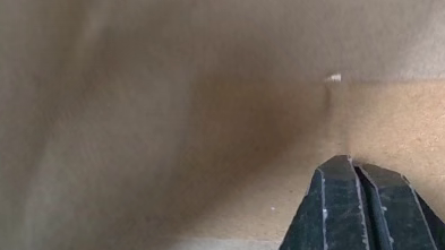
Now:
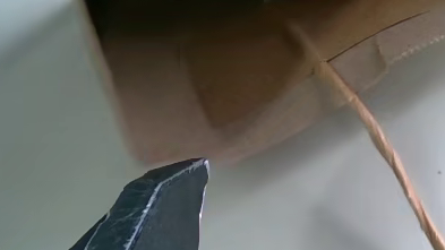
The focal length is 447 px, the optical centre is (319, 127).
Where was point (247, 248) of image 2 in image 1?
out of view
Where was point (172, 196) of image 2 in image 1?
on the gripper
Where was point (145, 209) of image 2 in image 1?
on the gripper
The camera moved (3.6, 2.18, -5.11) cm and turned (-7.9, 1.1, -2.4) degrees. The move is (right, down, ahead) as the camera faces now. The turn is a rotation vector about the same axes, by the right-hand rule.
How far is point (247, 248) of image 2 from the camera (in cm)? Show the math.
Match in image 1: out of view, so can't triangulate
Estimated depth ≈ 13.8 cm
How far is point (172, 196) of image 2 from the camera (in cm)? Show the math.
Match in image 1: it moves with the camera, so can't triangulate
Estimated depth ≈ 8.0 cm
